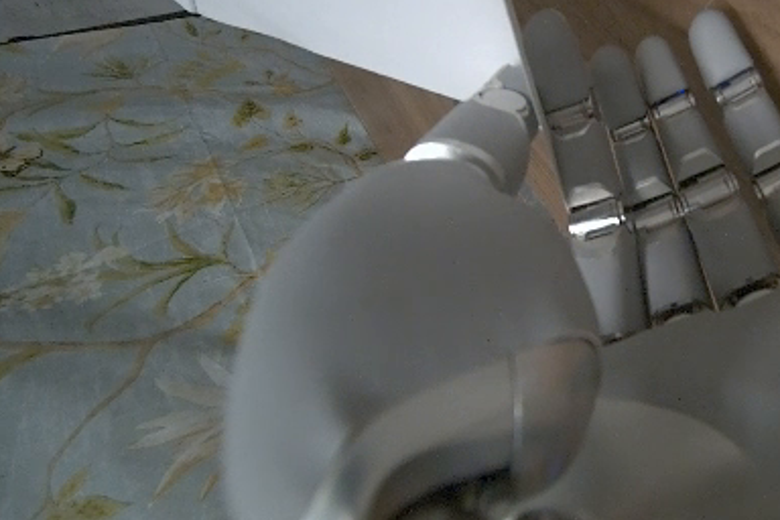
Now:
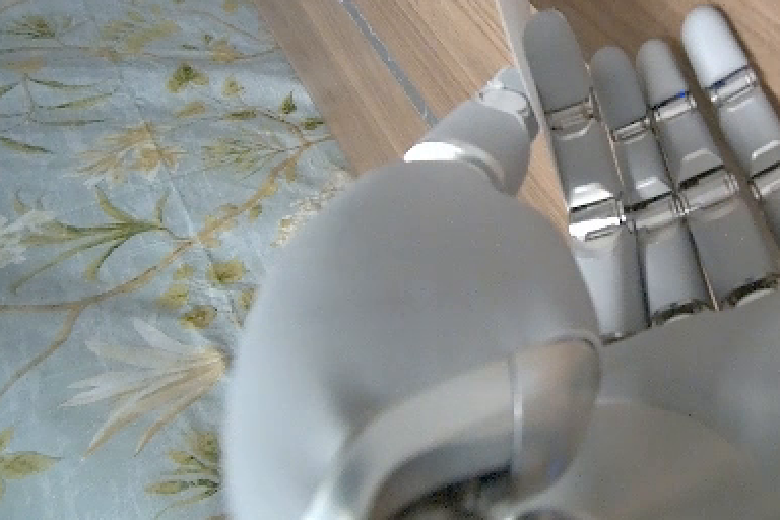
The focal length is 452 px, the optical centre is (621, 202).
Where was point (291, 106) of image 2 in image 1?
[346, 138]
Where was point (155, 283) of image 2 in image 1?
[219, 318]
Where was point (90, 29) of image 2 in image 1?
[164, 69]
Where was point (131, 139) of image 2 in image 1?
[198, 174]
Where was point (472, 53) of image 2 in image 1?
hidden
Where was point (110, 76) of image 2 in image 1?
[181, 113]
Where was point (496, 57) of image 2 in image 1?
hidden
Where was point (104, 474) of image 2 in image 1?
out of view
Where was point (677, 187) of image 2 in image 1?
moved
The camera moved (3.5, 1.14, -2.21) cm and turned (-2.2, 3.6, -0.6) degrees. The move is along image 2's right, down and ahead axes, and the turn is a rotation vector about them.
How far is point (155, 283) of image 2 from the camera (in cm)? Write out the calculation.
Same point in image 1: (219, 318)
Lens distortion: small, but non-square pixels can throw off triangulation
Depth ≈ 45.5 cm
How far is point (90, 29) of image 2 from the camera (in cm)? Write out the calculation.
Same point in image 1: (164, 69)
Lens distortion: small, but non-square pixels can throw off triangulation
Depth ≈ 64.1 cm
